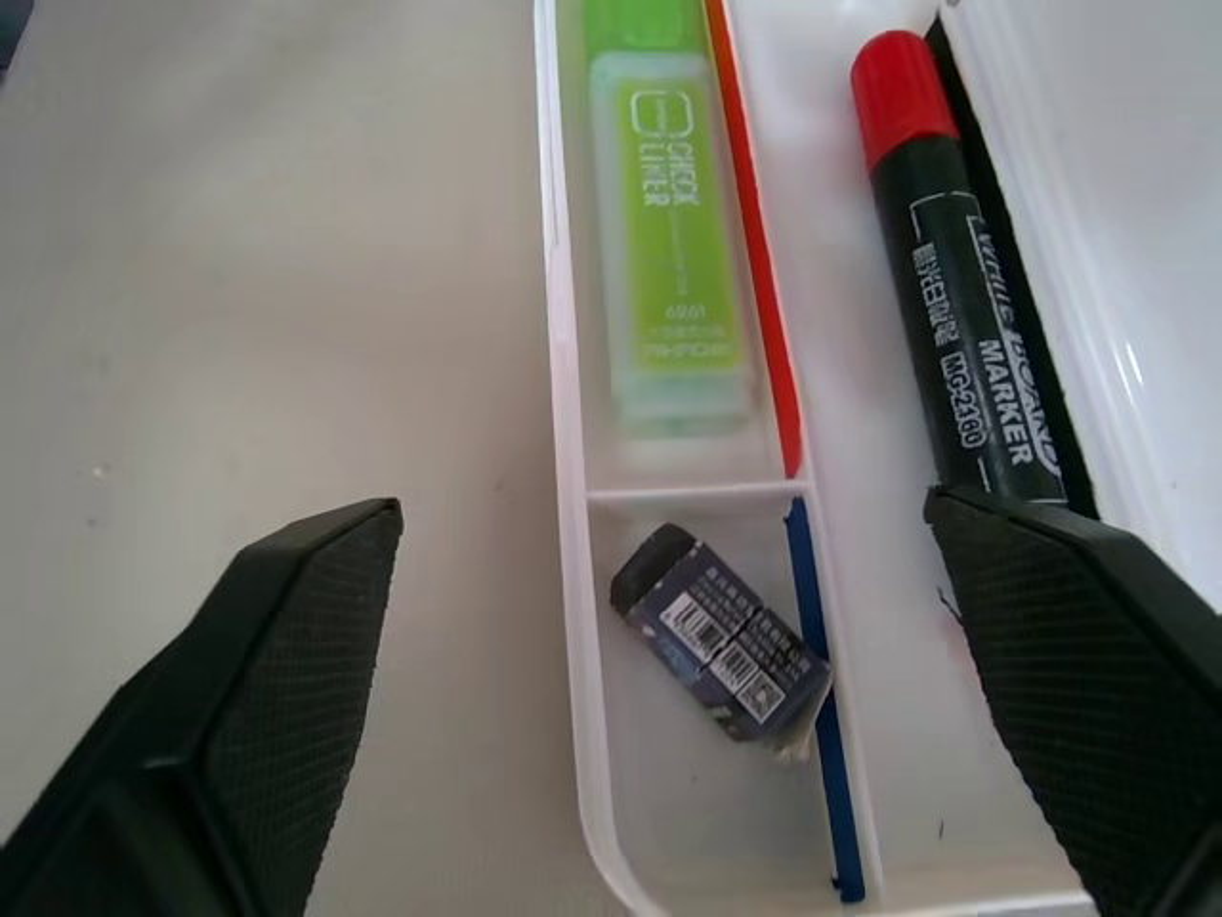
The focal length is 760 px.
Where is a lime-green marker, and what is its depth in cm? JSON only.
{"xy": [676, 291], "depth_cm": 12.8}
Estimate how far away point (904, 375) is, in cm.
13.1
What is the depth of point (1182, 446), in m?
0.125
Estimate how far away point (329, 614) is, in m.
0.074
